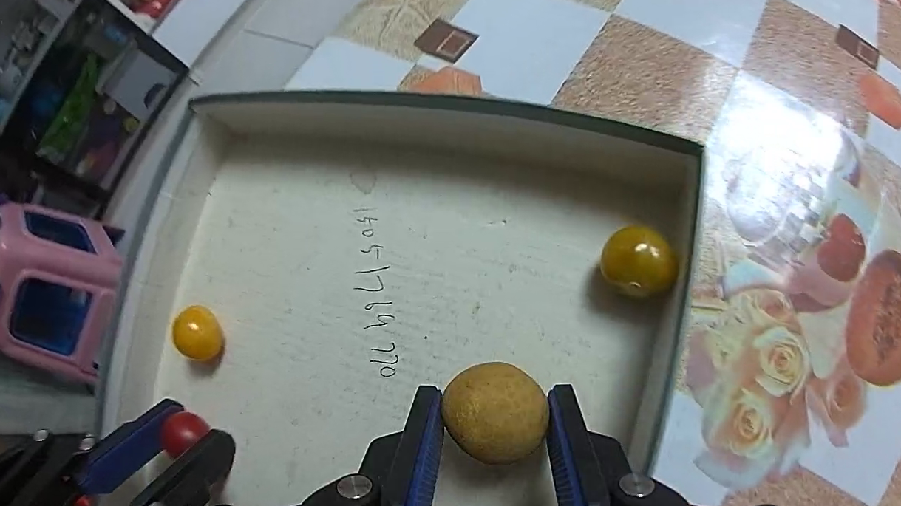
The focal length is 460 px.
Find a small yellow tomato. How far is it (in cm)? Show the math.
Pixel: (641, 267)
Edges: (612, 235), (666, 289)
Apparent span = sqrt((666 - 612)^2 + (289 - 235)^2) = 76 px
Real span ≈ 2.2 cm
Distance from the camera = focal length * real span / apparent span = 460 * 2.2 / 76 = 13.3 cm
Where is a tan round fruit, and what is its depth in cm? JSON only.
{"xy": [493, 407], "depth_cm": 10.5}
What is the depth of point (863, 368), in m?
0.120
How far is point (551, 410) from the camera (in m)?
0.110
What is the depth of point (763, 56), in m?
0.154
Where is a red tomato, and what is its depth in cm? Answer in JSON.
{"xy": [185, 427], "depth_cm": 14.2}
